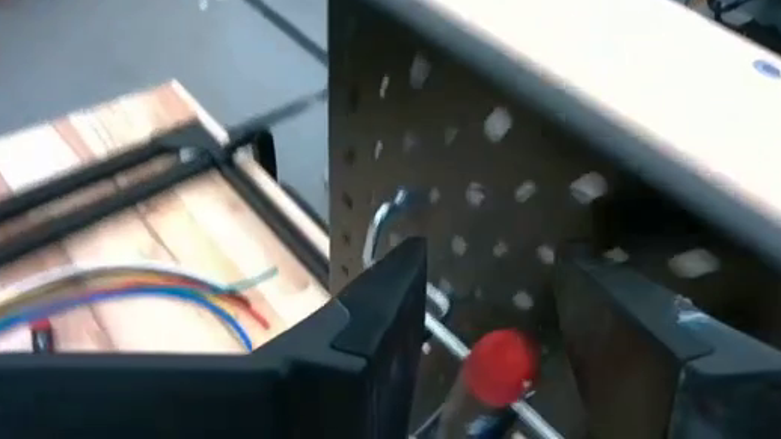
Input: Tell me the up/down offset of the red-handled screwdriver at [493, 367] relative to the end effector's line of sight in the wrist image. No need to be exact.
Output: About 2 centimetres down.
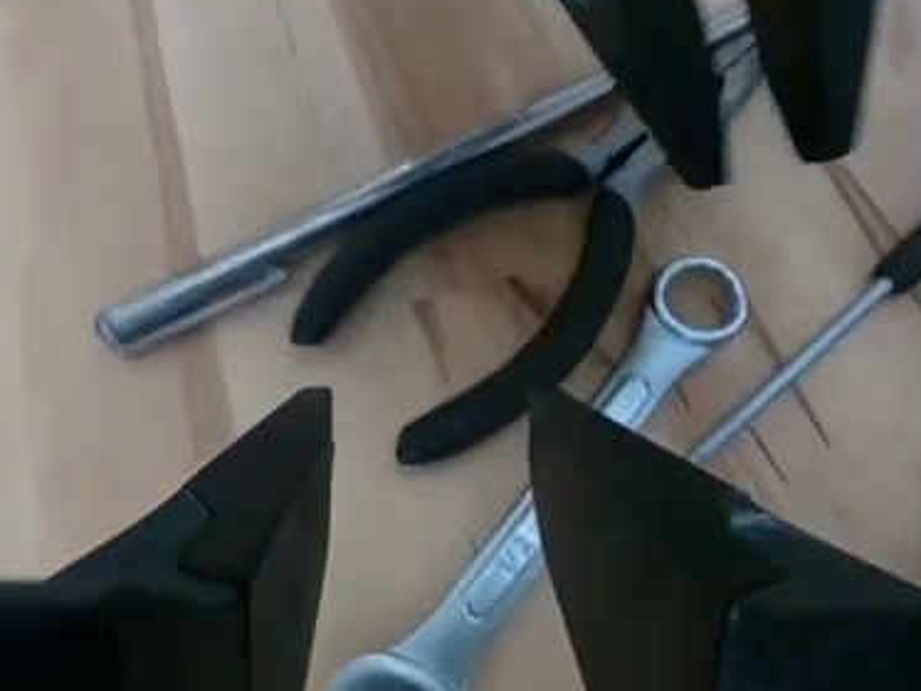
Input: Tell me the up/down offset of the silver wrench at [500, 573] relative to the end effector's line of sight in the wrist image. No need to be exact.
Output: About 5 centimetres down.
